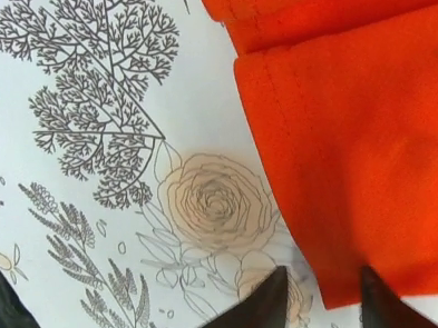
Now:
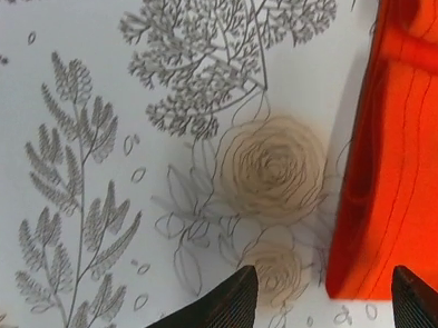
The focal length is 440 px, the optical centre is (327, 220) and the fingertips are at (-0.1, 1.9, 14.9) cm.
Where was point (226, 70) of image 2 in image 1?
[124, 138]
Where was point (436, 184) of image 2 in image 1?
[374, 165]
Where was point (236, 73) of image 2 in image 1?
[133, 137]
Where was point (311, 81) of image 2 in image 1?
[197, 109]
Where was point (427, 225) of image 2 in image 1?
[392, 212]
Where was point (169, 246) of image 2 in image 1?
[177, 293]
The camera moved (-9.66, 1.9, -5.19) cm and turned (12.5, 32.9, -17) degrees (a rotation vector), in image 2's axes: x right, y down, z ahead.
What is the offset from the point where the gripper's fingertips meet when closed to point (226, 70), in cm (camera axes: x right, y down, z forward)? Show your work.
Match in image 1: (124, 138)
Lens distortion: small
With the camera's turn undone = (124, 138) rotated by (-12.5, -32.9, 17) degrees = (-284, 77)
Parallax in x = -284 - 226 = -510 px
Pixels from centre = -284 - 327 = -611 px
Depth = (focal length * move right - pixels from centre * move ahead) / parallax = (440 * (-9.66) - (-611) * (-5.19)) / (-510) = (-4250.4 - 3171.09) / (-510) = -7421.49 / (-510) = 14.6 cm
Right of the camera = (x - centre x) * depth / focal length = (226 - 327) * 14.6 / 440 = -3.4 cm
Down from the camera = (y - centre y) * depth / focal length = (70 - 220) * 14.6 / 440 = -5.0 cm
Offset = (right, down, depth) - fingertips = (-3.4, -5.0, 14.6) - (-0.1, 1.9, 14.9) = (-3.3, -6.9, -0.3) cm
Would the fingertips close on that exact spot? no
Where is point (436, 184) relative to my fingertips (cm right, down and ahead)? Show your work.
Match in image 1: (374, 165)
Lens distortion: small
With the camera's turn undone = (374, 165) rotated by (-12.5, -32.9, 17) degrees = (109, 239)
Parallax in x = 109 - 436 = -327 px
Pixels from centre = 109 - 327 = -218 px
Depth = (focal length * move right - pixels from centre * move ahead) / parallax = (440 * (-9.66) - (-218) * (-5.19)) / (-327) = (-4250.4 - 1131.42) / (-327) = -5381.82 / (-327) = 16.5 cm
Right of the camera = (x - centre x) * depth / focal length = (436 - 327) * 16.5 / 440 = 4.1 cm
Down from the camera = (y - centre y) * depth / focal length = (184 - 220) * 16.5 / 440 = -1.4 cm
Offset = (right, down, depth) - fingertips = (4.1, -1.4, 16.5) - (-0.1, 1.9, 14.9) = (4.2, -3.3, 1.6) cm
Would the fingertips close on that exact spot? no
